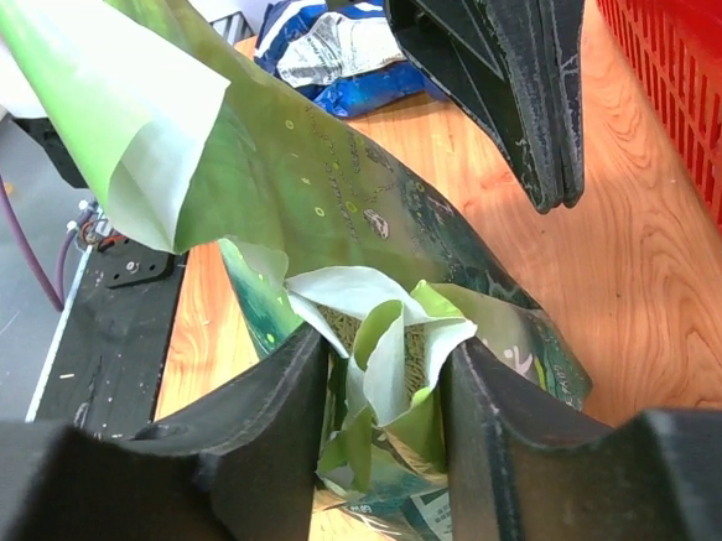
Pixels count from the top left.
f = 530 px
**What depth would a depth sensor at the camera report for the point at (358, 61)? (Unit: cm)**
45.4cm.

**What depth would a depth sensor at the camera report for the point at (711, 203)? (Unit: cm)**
30.6cm.

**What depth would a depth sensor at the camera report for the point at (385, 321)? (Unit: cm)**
12.7cm.

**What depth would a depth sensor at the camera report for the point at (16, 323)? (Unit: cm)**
52.6cm.

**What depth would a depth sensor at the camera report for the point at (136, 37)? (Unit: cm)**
10.5cm.

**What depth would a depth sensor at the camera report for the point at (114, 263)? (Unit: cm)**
51.3cm.

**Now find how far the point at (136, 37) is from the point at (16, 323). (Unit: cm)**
52.0cm.

